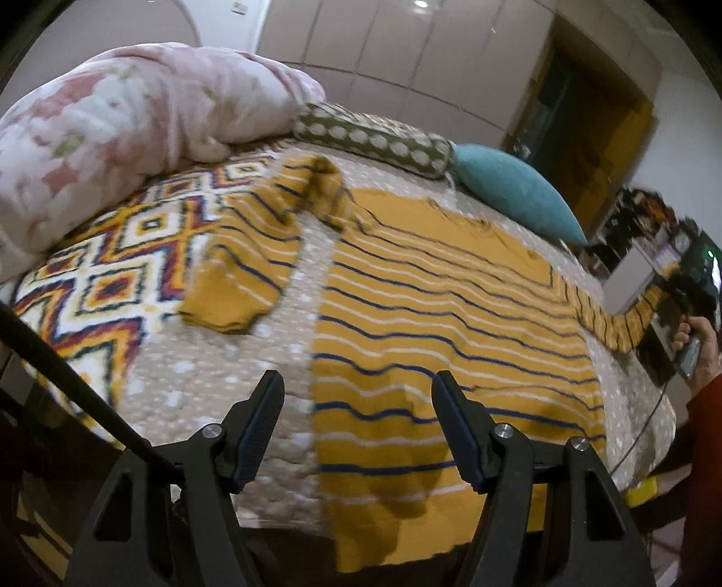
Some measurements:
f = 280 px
How far is the teal pillow at pixel (510, 194) from where the picture was taken? Roughly is fine. Use a full sentence.
Answer:
Measured from the camera, the teal pillow at pixel (510, 194) is 23 inches away.
camera to the surface at (264, 405) distance pls
Roughly is fine. Use a full sentence.
Answer:
The camera sees the surface at (264, 405) at a depth of 4 inches.
What's the z-distance of the dotted bedspread at pixel (217, 370) from the camera? Roughly is fine. Use a full sentence.
Answer:
The dotted bedspread at pixel (217, 370) appears at a camera distance of 7 inches.
I want to know how far the surface at (375, 538) is from the camera. Roughly is fine. Use a full sentence.
Answer:
The depth of the surface at (375, 538) is 5 inches.
From where the camera stands, is the surface at (196, 480) or the surface at (419, 382) closer? Use a full sentence.
Answer:
The nearer to the camera, of the surface at (196, 480) and the surface at (419, 382), is the surface at (196, 480).
For this image, determine the depth of the surface at (423, 385). Roughly is fine. Use a full sentence.
Answer:
Relative to the camera, the surface at (423, 385) sits at a depth of 8 inches.
